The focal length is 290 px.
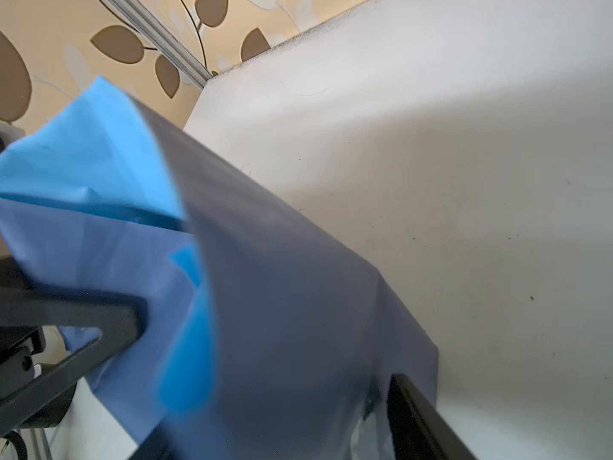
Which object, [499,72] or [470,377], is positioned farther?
[499,72]

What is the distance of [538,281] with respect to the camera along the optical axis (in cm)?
17.1

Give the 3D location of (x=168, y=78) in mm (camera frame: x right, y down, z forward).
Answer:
(-335, -345, 685)

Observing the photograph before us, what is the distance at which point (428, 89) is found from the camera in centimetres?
27.6

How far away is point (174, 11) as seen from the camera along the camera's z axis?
1.920 ft

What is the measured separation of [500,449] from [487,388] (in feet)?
0.087

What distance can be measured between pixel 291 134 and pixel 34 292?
0.314 meters

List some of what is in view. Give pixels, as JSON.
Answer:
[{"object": "paper", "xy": [305, 332]}]

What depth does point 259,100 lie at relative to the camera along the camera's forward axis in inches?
18.83

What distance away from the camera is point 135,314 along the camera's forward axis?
132 millimetres

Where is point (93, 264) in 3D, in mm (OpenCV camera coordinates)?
(-93, 14, 124)

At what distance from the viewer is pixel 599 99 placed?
7.43 inches

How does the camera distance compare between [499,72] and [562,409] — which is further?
[499,72]

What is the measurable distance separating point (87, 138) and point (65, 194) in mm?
33

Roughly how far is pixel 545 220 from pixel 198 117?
628 mm

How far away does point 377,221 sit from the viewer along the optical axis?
25.0 centimetres

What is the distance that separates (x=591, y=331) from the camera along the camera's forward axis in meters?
0.150

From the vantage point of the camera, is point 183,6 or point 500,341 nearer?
point 500,341
